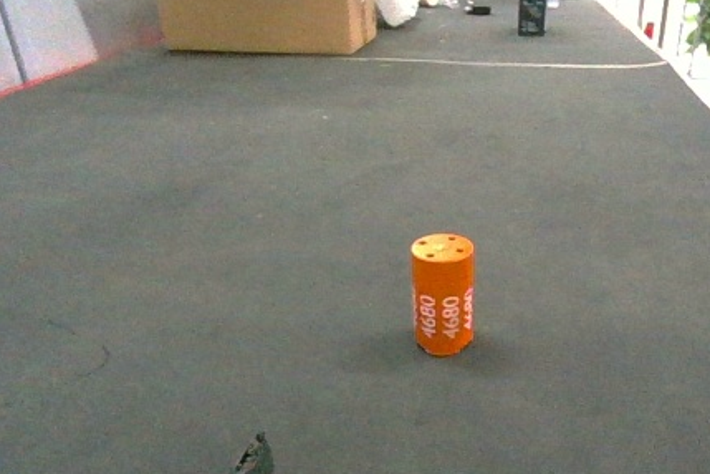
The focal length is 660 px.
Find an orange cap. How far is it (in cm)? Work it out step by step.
Pixel: (442, 257)
Endpoints: (443, 234), (443, 355)
Span in the image = 355 - 234 = 121 px
Actual span ~ 9.0 cm
Distance = focal length * actual span / span in the image = 660 * 9.0 / 121 = 49.1 cm
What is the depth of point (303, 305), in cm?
56.3
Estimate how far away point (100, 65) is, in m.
1.444
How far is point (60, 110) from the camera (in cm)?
111.8
